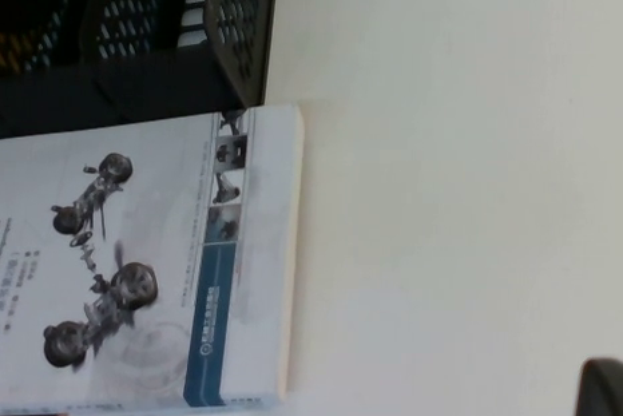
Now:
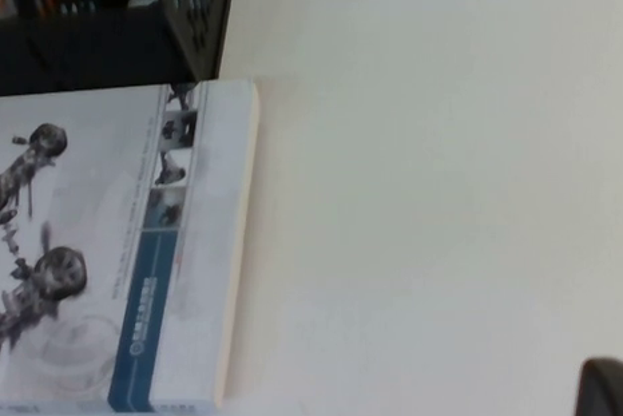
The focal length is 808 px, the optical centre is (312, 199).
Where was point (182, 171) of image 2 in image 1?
[236, 190]
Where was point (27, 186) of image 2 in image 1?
[99, 210]
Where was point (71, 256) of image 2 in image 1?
[142, 270]
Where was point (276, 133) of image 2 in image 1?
[318, 150]
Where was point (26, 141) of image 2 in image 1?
[95, 170]
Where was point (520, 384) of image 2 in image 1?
[554, 368]
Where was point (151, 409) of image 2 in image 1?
[222, 403]
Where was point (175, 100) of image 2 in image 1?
[227, 126]
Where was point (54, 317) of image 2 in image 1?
[131, 325]
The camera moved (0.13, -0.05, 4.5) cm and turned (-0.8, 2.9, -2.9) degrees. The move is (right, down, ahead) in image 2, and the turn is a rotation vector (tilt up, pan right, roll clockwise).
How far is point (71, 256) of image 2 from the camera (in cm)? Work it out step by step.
Same point in image 1: (142, 270)
Lens distortion: small
With the camera's turn undone = (142, 270) rotated by (0.8, -2.9, 2.9) degrees = (96, 250)
Disparity in x = 96 - 71 = 25 px
Pixels from centre = 96 - 312 = -216 px
Depth = (focal length * move right - pixels from centre * move ahead) / disparity = (808 * 0.13 - (-216) * 4.5) / 25 = (105.04 - (-972)) / 25 = 1077.04 / 25 = 43.1 cm
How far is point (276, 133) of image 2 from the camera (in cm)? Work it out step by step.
Same point in image 1: (318, 150)
Lens distortion: small
With the camera's turn undone = (318, 150) rotated by (0.8, -2.9, 2.9) degrees = (280, 138)
Disparity in y = 138 - 133 = 5 px, too small to triangulate
Depth by eye ~ 49.1 cm
